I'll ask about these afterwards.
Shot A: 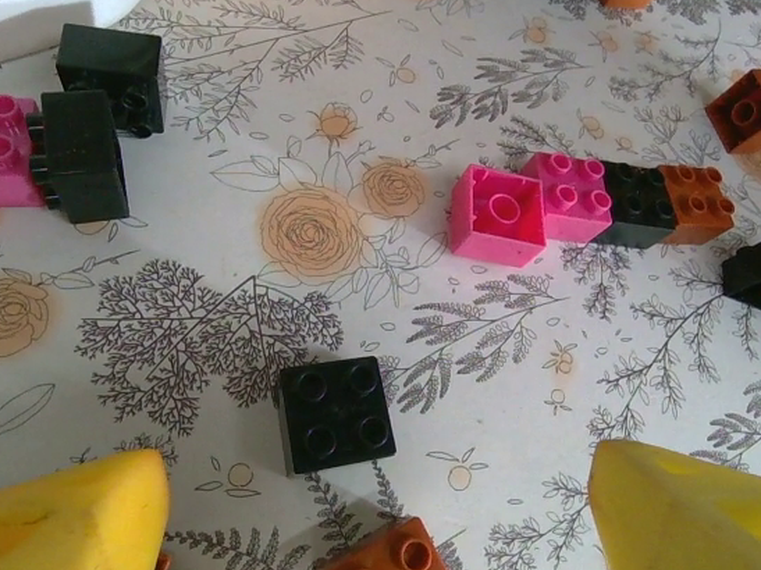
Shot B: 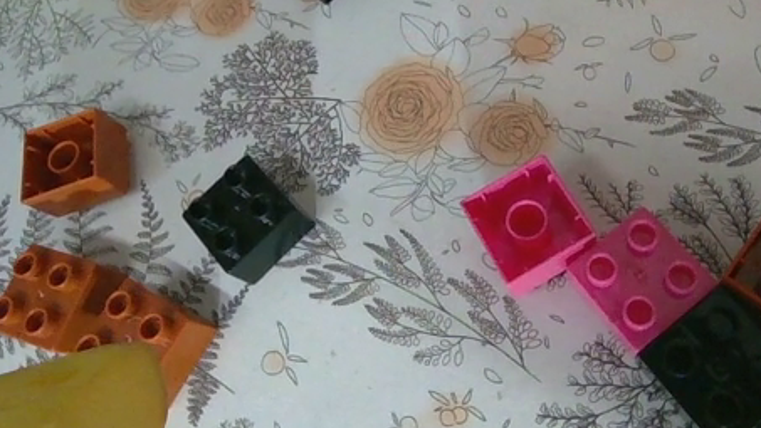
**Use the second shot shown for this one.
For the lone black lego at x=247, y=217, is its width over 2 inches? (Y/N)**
N

